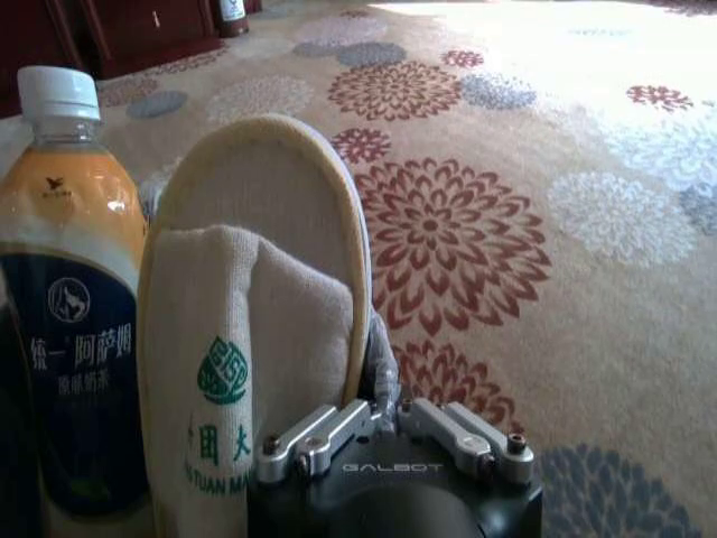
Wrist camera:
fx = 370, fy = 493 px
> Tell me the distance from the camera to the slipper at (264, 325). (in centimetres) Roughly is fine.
14
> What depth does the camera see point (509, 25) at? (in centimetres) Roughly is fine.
210
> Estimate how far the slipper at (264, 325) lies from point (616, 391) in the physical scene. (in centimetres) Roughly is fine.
69
